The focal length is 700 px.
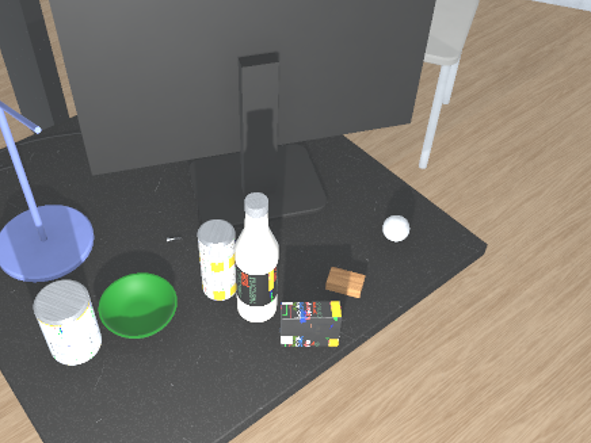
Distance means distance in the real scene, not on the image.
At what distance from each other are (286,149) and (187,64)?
33.0cm

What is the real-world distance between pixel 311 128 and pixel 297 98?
0.234ft

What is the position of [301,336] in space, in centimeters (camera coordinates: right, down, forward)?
(0.8, 16.3, 99.4)

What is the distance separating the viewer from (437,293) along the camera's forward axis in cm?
211.7

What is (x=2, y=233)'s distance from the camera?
3.656 feet

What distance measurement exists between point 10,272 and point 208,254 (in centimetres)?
33.6

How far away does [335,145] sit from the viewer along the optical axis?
4.282 feet

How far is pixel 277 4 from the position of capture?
96.4cm

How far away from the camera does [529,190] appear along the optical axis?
2.42 m

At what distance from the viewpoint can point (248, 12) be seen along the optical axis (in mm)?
961

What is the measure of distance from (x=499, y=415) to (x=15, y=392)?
1323 mm

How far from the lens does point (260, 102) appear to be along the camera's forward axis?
1049 mm

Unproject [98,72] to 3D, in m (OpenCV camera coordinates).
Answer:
(-0.277, -0.210, 0.963)

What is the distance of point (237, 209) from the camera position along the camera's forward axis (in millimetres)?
1175

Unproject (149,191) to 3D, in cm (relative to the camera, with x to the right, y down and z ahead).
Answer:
(-25.5, -5.2, 120.9)

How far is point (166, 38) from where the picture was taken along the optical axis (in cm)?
95.3

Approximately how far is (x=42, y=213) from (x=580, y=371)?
1506mm

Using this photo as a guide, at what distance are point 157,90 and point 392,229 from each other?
0.43 m
